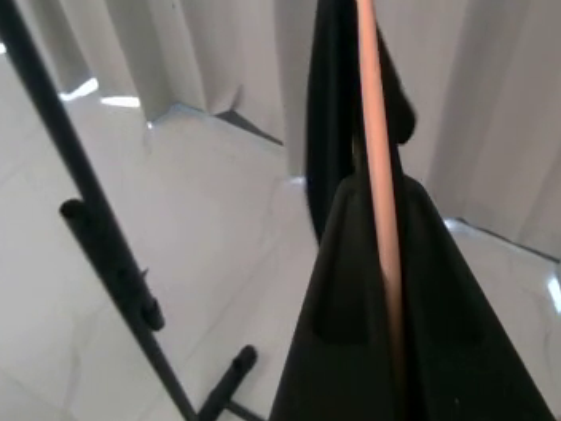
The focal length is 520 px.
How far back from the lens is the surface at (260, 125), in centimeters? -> 161.6 centimeters
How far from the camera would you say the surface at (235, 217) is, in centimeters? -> 144.9 centimeters
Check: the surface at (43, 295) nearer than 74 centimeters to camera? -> no
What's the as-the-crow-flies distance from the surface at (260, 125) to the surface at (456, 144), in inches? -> 25.0 inches
